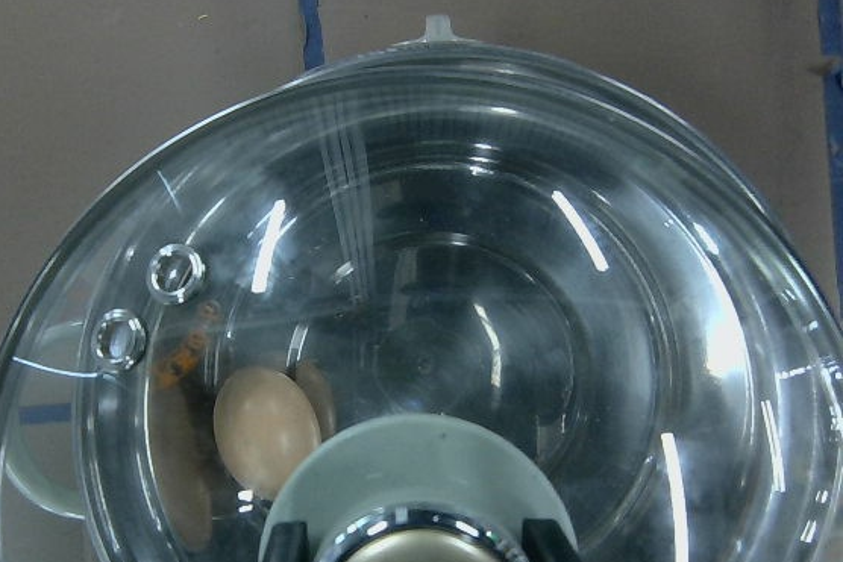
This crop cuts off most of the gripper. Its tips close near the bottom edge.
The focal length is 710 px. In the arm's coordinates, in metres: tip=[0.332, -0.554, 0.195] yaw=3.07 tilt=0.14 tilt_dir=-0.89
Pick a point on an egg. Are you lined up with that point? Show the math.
Egg: pixel (264, 420)
Spot straight below the gripper: (412, 559)
Gap right in the picture ≈ -0.055 m
Gap up in the picture ≈ 0.017 m
Picture right, in the arm's axes = (cos(yaw), sin(yaw)) = (cos(3.07), sin(3.07)) = (-0.997, 0.072)
Picture up, in the arm's axes = (-sin(yaw), cos(yaw)) = (-0.072, -0.997)
Move = gap right × picture right + gap up × picture up = -0.055 × (-0.997, 0.072) + 0.017 × (-0.072, -0.997) = (0.054, -0.021) m
Goal = tip + move = (0.332, -0.554) + (0.054, -0.021) = (0.386, -0.575) m
Length of the move = √(0.054² + (-0.021)²) = 0.058 m
Lined up (within 0.02 m)? 0.058 ≥ 0.02, so no
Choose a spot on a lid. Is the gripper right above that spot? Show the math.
Lid: pixel (275, 229)
Spot straight below the gripper: (412, 559)
Gap right in the picture ≈ -0.045 m
Gap up in the picture ≈ 0.083 m
Picture right, in the arm's axes = (cos(yaw), sin(yaw)) = (cos(3.07), sin(3.07)) = (-0.997, 0.072)
Picture up, in the arm's axes = (-sin(yaw), cos(yaw)) = (-0.072, -0.997)
Move = gap right × picture right + gap up × picture up = -0.045 × (-0.997, 0.072) + 0.083 × (-0.072, -0.997) = (0.039, -0.086) m
Goal = tip + move = (0.332, -0.554) + (0.039, -0.086) = (0.371, -0.640) m
Length of the move = √(0.039² + (-0.086)²) = 0.094 m
Lined up (within 0.02 m)? 0.094 ≥ 0.02, so no
